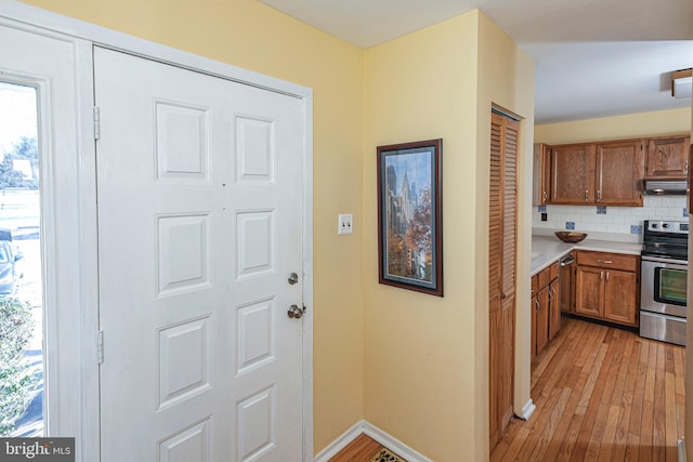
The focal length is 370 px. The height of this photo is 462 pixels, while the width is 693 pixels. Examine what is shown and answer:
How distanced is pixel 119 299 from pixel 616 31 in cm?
263

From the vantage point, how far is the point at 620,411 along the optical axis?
8.18 ft

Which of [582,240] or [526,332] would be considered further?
[582,240]

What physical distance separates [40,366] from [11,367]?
0.07 metres

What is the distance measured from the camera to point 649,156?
3.76m

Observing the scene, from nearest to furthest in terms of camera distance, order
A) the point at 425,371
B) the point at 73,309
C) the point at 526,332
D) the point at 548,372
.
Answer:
1. the point at 73,309
2. the point at 425,371
3. the point at 526,332
4. the point at 548,372

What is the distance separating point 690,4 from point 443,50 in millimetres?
1074

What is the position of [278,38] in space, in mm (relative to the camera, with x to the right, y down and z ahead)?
(-316, -901, 1722)

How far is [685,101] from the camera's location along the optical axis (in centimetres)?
345

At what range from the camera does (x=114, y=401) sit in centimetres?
129

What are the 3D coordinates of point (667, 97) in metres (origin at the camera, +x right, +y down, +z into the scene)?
(2.86, -1.19, 3.28)

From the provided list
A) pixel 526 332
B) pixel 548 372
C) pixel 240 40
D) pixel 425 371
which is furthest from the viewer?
pixel 548 372

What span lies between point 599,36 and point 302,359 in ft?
7.67

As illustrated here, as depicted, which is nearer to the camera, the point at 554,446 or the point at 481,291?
the point at 481,291

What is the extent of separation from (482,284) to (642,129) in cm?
357

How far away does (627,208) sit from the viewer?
13.7 ft

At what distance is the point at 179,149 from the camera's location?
4.62 feet

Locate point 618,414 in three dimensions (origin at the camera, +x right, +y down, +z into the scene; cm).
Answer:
(182, 123, 246)

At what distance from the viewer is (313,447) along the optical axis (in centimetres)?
201

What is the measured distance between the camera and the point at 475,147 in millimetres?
1734

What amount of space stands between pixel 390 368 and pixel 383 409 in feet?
0.88

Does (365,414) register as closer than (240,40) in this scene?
No

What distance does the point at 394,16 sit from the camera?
176 cm
